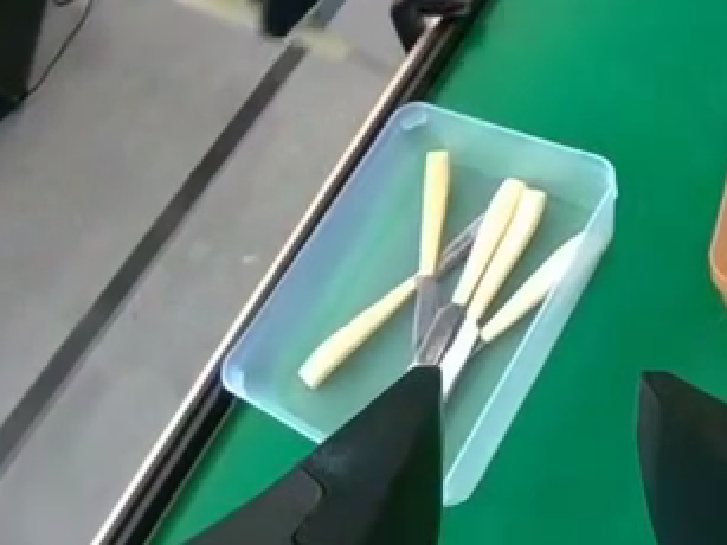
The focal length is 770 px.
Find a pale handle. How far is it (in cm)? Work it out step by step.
Pixel: (330, 354)
Edge pixels: (303, 382), (407, 278)
Apparent size = √((407 − 303)² + (382 − 278)²) = 147 px
True size ≈ 10.9 cm
Distance from the camera = focal length × true size ÷ apparent size = 770 × 10.9 ÷ 147 = 57.1 cm
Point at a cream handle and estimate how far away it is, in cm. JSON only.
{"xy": [503, 202], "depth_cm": 58.8}
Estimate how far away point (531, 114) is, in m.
0.64
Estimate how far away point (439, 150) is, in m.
0.62
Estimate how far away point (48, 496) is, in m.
1.63
